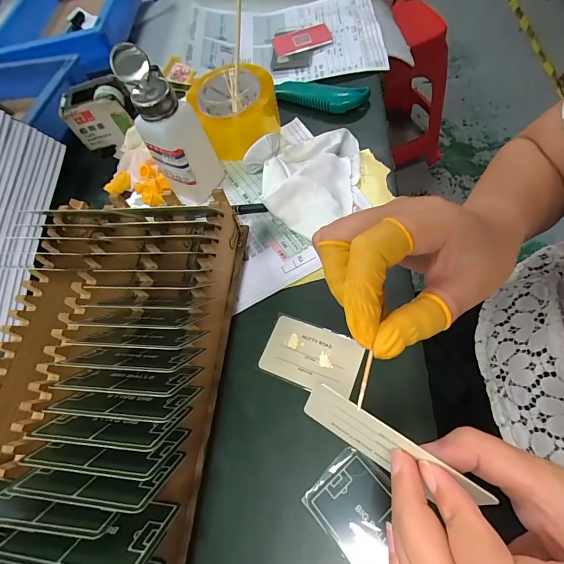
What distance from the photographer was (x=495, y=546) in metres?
0.11

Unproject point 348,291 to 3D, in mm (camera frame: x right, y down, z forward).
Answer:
(32, 5, 162)

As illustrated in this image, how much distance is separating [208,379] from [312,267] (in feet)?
0.48

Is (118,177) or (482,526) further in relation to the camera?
(118,177)

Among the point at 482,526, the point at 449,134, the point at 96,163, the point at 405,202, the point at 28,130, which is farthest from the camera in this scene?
the point at 449,134

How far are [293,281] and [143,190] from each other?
0.770ft

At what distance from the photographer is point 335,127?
1.387 feet

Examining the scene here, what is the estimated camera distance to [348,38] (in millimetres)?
504

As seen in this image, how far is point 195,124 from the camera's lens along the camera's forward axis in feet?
1.18

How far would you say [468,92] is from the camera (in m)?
1.45

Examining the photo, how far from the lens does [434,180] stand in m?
1.28

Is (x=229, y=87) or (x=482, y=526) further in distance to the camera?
(x=229, y=87)

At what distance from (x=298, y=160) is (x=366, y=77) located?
169 mm

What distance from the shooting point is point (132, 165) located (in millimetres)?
456

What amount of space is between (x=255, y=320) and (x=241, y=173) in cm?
19.6

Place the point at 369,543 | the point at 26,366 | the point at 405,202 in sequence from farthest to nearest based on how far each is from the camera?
1. the point at 26,366
2. the point at 369,543
3. the point at 405,202

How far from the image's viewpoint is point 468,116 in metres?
1.39

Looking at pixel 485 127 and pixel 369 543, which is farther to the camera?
pixel 485 127

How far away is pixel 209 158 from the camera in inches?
15.68

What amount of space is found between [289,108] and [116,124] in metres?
0.23

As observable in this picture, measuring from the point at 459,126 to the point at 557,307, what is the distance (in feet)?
4.25

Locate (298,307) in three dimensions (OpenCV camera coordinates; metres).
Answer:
(0.016, 0.025, 0.330)

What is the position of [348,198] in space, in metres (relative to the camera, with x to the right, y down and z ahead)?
(0.073, -0.091, 0.372)
